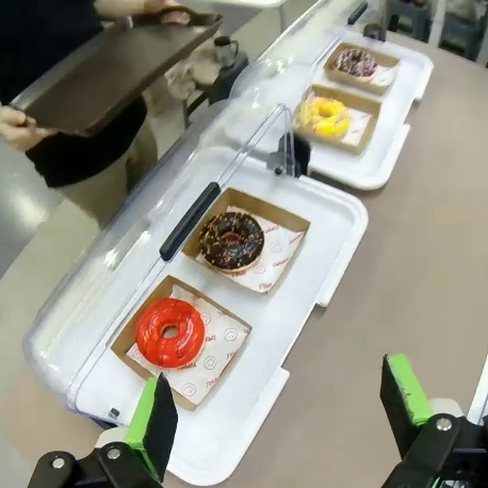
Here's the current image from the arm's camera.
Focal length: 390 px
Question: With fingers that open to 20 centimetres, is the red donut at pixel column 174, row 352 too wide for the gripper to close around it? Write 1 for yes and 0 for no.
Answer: 0

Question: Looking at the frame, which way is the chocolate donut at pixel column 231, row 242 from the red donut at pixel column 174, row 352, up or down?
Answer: up

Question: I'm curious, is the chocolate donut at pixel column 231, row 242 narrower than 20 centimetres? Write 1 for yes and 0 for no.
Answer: 1

